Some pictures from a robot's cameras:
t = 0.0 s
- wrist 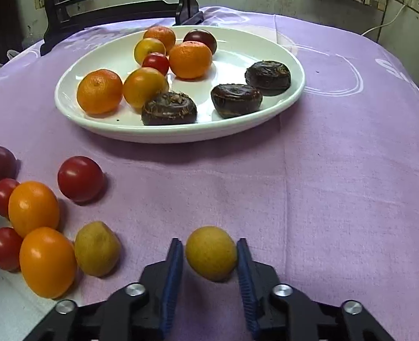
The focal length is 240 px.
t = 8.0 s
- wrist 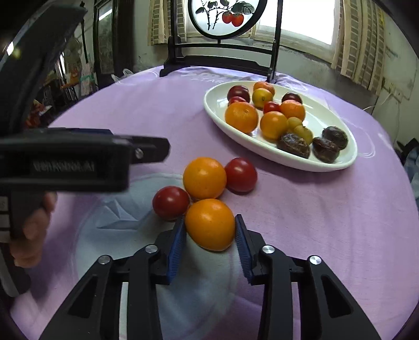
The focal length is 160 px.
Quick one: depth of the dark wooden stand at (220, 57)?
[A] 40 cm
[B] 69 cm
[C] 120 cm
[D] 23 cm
[A] 40 cm
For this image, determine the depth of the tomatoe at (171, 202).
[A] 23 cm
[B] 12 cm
[B] 12 cm
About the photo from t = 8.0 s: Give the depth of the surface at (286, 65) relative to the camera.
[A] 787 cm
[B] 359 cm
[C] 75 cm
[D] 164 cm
[C] 75 cm
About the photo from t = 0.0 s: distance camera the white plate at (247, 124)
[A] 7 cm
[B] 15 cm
[B] 15 cm
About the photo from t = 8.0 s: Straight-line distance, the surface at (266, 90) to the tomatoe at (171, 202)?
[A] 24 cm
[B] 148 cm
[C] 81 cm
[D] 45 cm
[A] 24 cm
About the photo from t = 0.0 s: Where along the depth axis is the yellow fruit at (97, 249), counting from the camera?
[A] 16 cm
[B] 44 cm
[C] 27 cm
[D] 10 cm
[D] 10 cm
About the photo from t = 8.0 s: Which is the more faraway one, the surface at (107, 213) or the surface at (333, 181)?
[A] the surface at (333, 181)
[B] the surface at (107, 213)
[A] the surface at (333, 181)
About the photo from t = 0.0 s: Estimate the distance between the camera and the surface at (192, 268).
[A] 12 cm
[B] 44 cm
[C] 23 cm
[A] 12 cm
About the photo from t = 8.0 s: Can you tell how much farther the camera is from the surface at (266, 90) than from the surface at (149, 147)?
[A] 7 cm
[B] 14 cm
[B] 14 cm
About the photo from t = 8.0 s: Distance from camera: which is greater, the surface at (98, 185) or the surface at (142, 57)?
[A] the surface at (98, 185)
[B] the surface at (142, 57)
[B] the surface at (142, 57)
